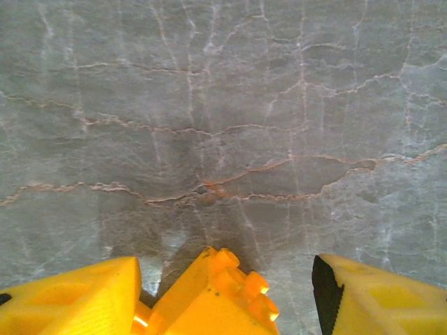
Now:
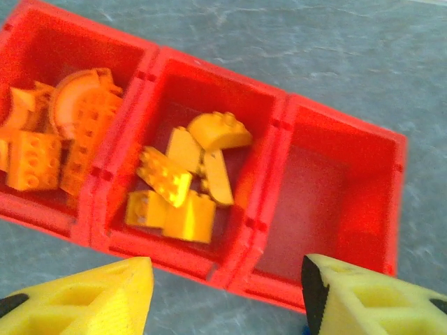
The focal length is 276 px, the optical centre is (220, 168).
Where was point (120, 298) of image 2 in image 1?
on the gripper
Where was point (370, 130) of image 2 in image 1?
out of view
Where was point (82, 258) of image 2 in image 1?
out of view
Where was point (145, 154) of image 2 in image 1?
out of view
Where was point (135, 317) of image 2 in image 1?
on the gripper
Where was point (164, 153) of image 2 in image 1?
out of view
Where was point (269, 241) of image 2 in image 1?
out of view
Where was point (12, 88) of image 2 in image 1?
out of view
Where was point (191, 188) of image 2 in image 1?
out of view
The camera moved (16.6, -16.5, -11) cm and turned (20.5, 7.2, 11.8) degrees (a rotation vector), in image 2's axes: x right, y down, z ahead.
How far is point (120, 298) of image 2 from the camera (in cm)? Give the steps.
Match in image 1: it moves with the camera, so can't triangulate
Depth by eye ≈ 7.3 cm
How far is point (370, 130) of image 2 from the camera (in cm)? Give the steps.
Match in image 1: out of view, so can't triangulate
Depth by eye ≈ 25.0 cm
